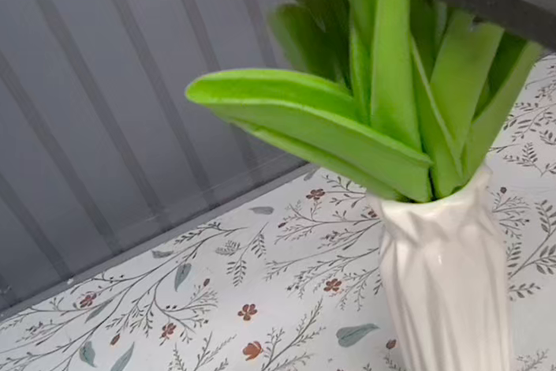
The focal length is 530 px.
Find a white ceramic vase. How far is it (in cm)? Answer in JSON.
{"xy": [445, 244], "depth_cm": 21.9}
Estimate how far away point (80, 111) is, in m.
0.50
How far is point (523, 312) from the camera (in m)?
0.38
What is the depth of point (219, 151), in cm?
57.3
